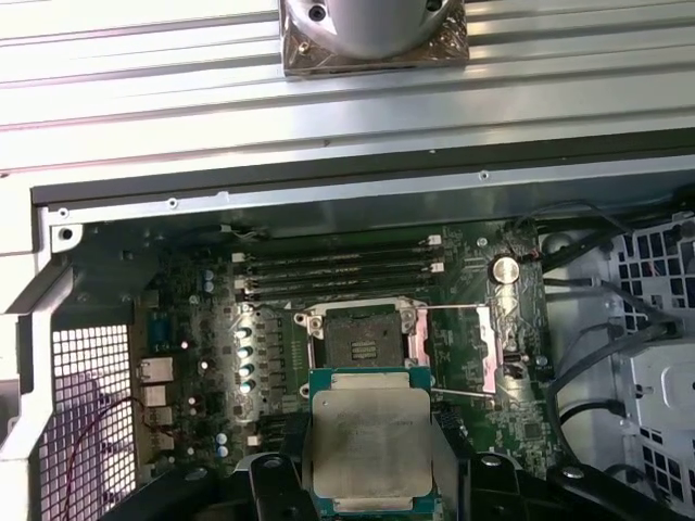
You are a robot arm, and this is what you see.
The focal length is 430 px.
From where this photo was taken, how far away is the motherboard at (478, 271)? About 333 mm
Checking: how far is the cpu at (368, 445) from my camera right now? About 157 mm
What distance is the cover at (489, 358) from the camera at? About 328 mm
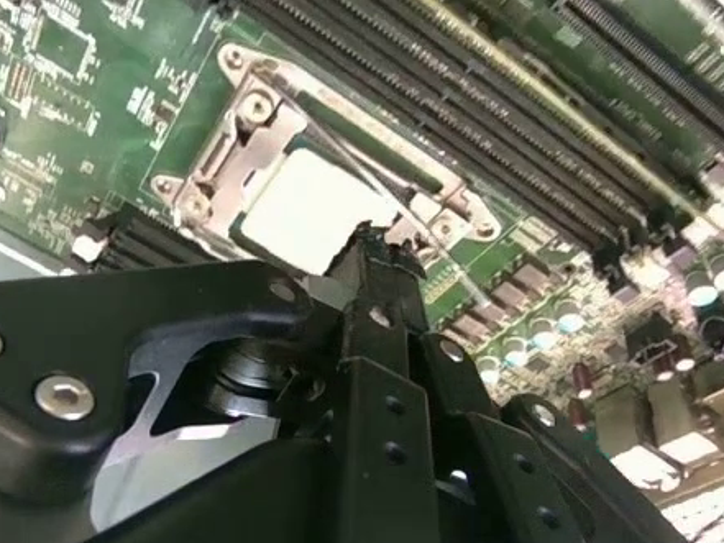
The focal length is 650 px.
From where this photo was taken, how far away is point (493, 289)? About 226 mm
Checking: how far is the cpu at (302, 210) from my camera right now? About 210 mm
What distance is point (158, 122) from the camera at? About 206 mm
